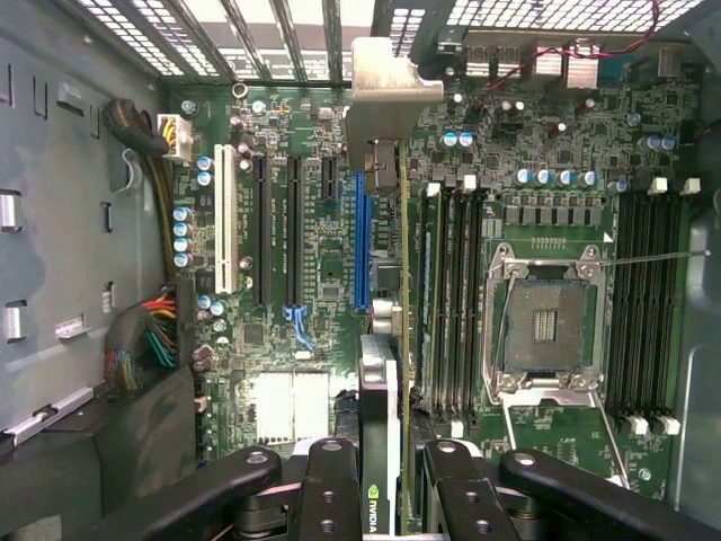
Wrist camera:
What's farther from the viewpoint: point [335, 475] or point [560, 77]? Point [560, 77].
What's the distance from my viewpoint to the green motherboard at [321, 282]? 27.4cm.
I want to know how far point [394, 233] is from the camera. 27.2cm.
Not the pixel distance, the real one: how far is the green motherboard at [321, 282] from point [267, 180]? 6.9cm.
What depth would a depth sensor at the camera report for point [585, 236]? 27.6cm.
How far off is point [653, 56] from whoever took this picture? 24.8cm.
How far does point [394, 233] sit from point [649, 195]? 15.5cm.
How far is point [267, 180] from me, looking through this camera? 26.5cm.
